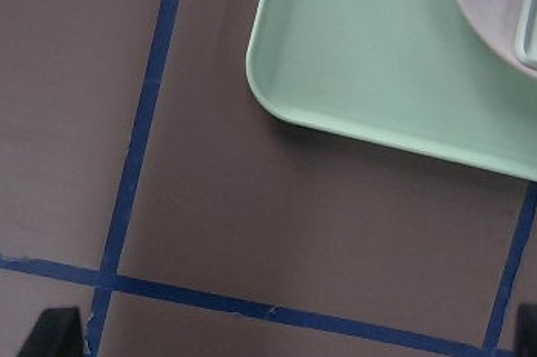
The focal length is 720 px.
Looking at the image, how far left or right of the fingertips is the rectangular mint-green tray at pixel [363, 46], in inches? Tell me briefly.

For the rectangular mint-green tray: 2.0 in right.

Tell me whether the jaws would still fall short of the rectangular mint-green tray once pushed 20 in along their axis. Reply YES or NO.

NO

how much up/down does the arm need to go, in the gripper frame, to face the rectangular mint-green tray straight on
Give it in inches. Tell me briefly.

A correction of 1.8 in up.

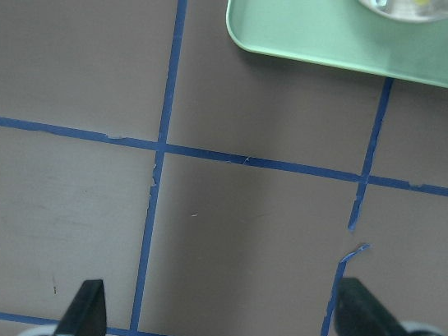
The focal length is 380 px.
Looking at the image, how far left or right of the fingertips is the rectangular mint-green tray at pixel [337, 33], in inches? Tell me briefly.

For the rectangular mint-green tray: 5.4 in right.

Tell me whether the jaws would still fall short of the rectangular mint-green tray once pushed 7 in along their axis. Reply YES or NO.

YES

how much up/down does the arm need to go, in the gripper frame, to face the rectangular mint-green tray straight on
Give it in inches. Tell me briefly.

A correction of 6.2 in up.

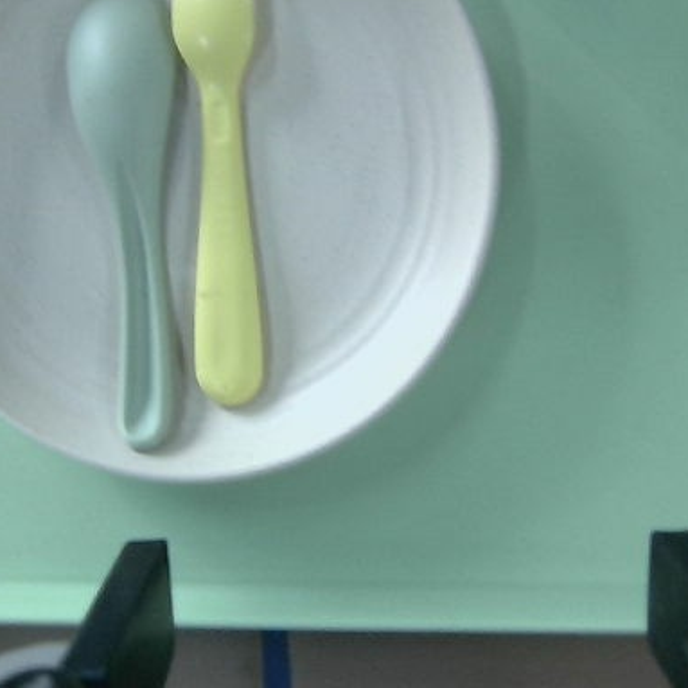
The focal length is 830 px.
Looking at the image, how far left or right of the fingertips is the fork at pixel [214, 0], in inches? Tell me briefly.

For the fork: 2.1 in left.

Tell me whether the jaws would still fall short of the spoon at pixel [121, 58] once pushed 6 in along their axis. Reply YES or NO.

NO

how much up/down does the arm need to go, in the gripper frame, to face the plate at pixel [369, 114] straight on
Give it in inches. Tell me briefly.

A correction of 3.6 in up.

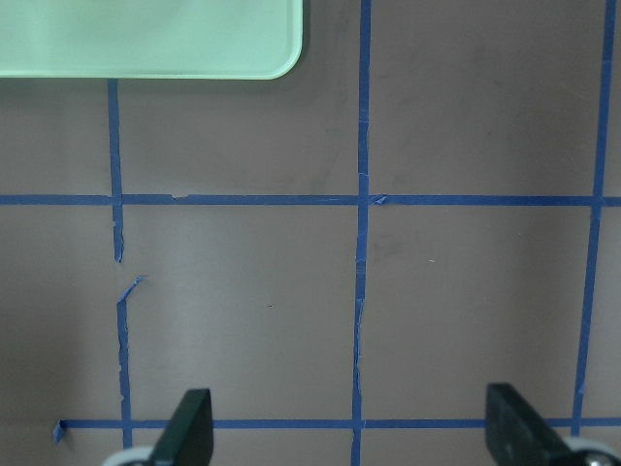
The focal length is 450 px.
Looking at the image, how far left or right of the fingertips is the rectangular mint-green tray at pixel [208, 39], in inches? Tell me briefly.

For the rectangular mint-green tray: 4.4 in left.

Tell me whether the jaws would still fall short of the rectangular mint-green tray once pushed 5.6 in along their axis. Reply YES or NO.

YES

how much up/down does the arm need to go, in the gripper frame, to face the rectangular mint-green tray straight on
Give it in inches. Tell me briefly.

A correction of 8.3 in up.

